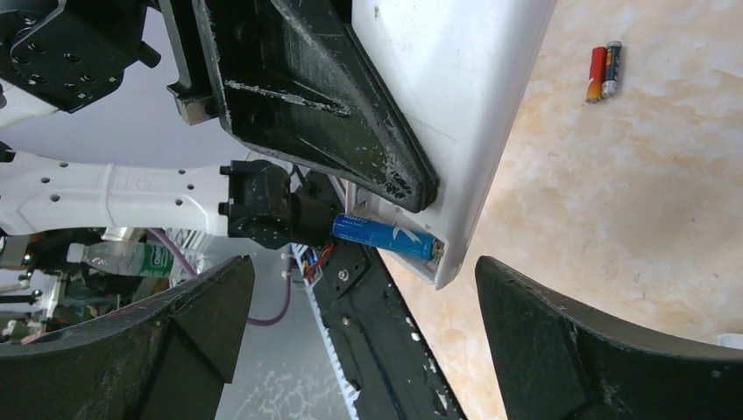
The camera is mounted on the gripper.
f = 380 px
- To get the red battery located at (599,52) over to the blue battery located at (357,229), would it have to move closer to the camera or farther from the camera?
A: farther B: closer
- B
- which way must the red battery located at (599,52) travel sideways to end up centred in the photo?
A: right B: left
- B
- Taking the red battery located at (599,52) as the starting point, is the blue battery located at (357,229) up or down in the frame?
A: up B: down
- B
- Left or right: which way does the red battery located at (599,52) travel to reach the blue battery located at (357,229) in this shot?
A: left B: right
- A
